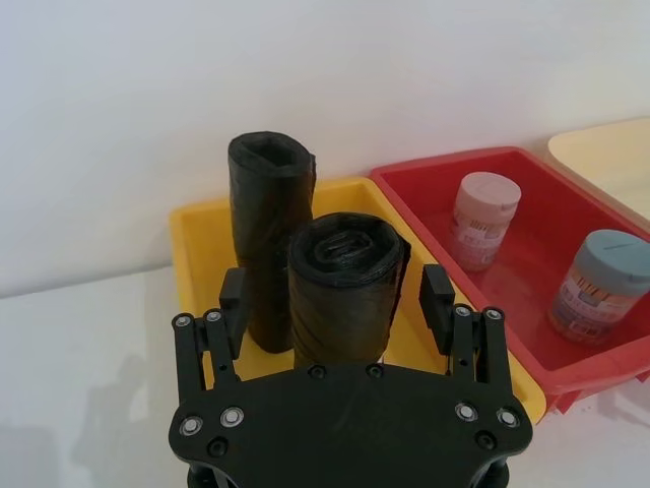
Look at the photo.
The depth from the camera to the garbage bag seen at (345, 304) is 14.9 cm.
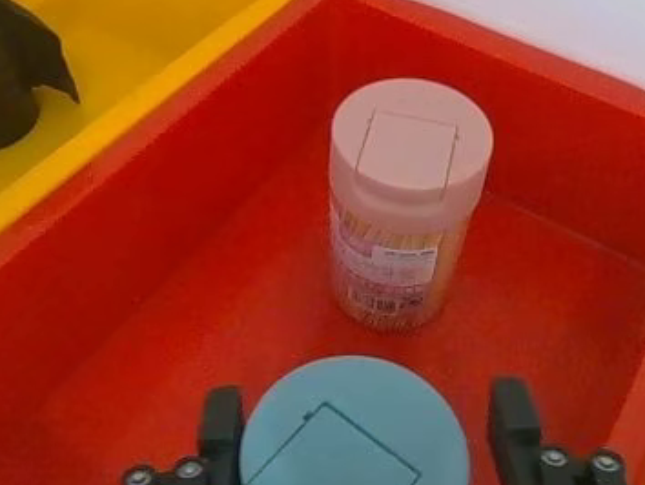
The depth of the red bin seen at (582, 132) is 26.3 cm.
